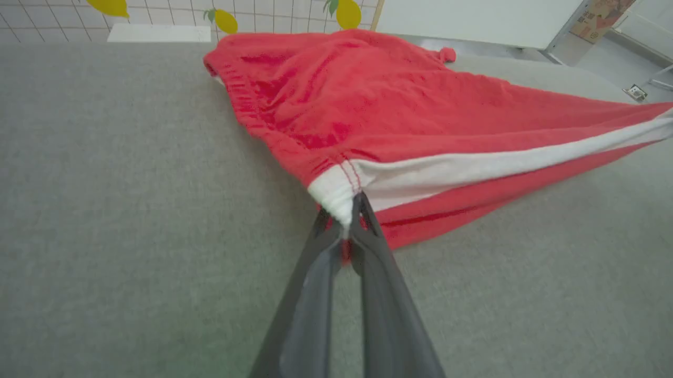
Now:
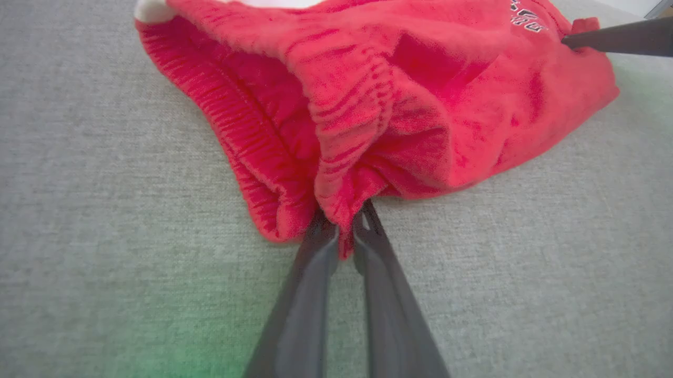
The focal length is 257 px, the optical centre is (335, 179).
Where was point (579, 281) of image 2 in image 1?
out of view
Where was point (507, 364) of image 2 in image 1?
out of view
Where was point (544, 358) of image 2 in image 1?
out of view
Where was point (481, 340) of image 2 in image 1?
out of view
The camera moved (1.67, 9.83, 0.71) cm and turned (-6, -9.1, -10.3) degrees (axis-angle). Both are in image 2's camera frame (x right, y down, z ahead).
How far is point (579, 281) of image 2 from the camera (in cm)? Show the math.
Match in image 1: out of view, so can't triangulate
Depth: about 10.3 cm
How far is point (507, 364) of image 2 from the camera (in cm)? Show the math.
Match in image 1: out of view, so can't triangulate
Depth: about 8.7 cm
